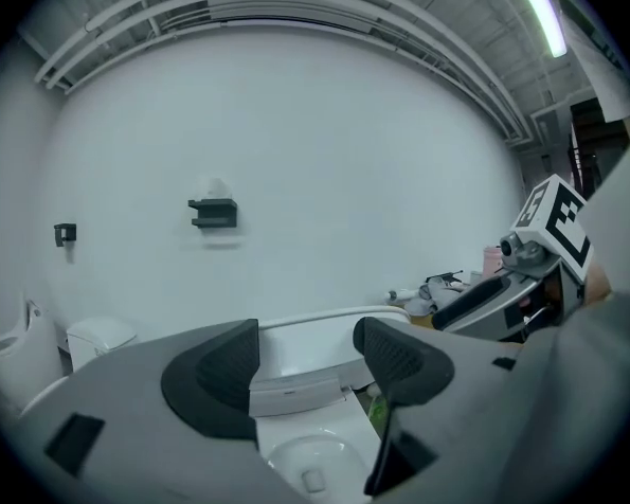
**Question:** Which is closer to the camera if you compare pixel 449,218 and pixel 340,223? Format: JSON
**Answer:** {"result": "pixel 340,223"}

**Question:** In the actual world, pixel 418,177 is how far from pixel 340,223 (centimeters)? Format: JSON
**Answer:** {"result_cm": 59.8}

**Question:** I wonder if pixel 453,234 is further away from the camera than pixel 247,104. Format: JSON
**Answer:** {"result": true}

**Question:** Which of these is closer to the viewer: pixel 346,203 or pixel 307,387? Format: JSON
**Answer:** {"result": "pixel 307,387"}

**Question:** How long would a straight line from pixel 307,387 to pixel 453,234 be (centimeters)? Format: JSON
**Answer:** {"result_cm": 120.0}

**Question:** I'd like the distance from the camera to pixel 418,177. Use centimeters. Format: JSON
**Answer:** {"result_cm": 79.2}

**Question:** Not the pixel distance, the real one: how far is pixel 346,203 from pixel 247,104 (centimeters)? Format: JSON
**Answer:** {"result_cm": 70.3}

